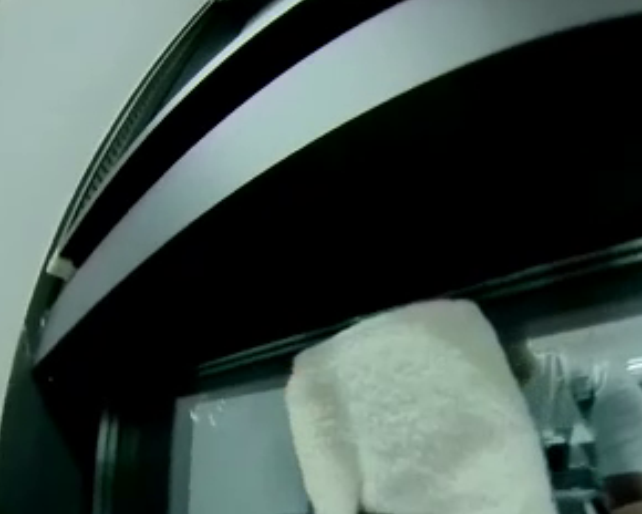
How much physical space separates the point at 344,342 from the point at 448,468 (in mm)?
53

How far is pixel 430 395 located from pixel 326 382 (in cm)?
3.5

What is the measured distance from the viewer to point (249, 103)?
14.2 centimetres

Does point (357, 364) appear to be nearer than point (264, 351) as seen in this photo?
Yes

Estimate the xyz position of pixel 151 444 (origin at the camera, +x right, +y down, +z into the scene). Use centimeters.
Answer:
(-19.3, 19.5, 31.1)

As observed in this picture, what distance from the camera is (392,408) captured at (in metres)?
0.09

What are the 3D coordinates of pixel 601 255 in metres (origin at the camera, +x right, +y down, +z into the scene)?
(0.109, -0.007, 0.110)

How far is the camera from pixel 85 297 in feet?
0.62

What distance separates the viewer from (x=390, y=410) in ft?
0.31

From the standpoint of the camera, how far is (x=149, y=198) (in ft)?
0.58

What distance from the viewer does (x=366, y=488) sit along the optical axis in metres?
0.09

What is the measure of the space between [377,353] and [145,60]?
711 mm

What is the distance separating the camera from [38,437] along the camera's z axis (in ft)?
0.77

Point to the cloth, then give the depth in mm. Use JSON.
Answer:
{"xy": [419, 413], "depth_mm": 90}

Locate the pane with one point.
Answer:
(231, 457)

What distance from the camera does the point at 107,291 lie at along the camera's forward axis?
158mm

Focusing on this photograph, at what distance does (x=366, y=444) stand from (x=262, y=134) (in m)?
0.11

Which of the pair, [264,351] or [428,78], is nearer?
[428,78]

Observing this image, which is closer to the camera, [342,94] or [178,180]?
[342,94]
